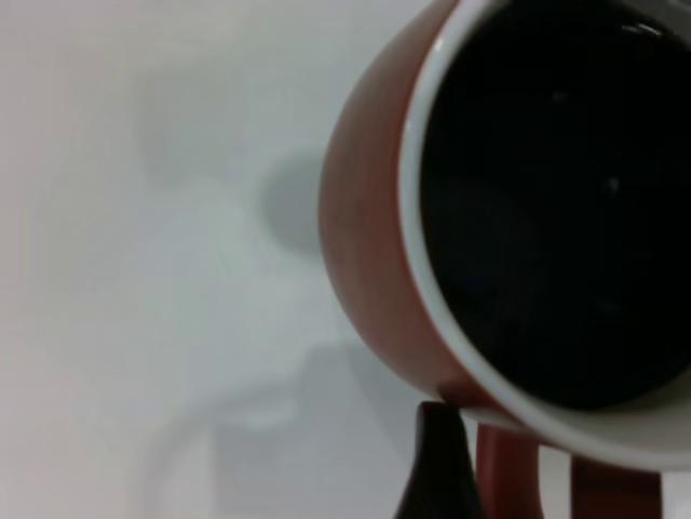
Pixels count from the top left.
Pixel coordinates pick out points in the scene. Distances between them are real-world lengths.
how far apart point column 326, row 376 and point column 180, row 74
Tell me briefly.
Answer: Looks like 99 millimetres.
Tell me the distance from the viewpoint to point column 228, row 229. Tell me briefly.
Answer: I'd estimate 194 millimetres.
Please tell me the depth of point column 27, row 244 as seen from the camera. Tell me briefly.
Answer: Looks like 189 millimetres.
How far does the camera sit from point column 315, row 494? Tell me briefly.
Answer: Around 201 millimetres.
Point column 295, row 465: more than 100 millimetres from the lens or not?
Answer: yes
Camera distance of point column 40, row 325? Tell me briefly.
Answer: It's about 191 millimetres away.
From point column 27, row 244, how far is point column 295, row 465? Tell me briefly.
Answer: Estimated: 101 millimetres.
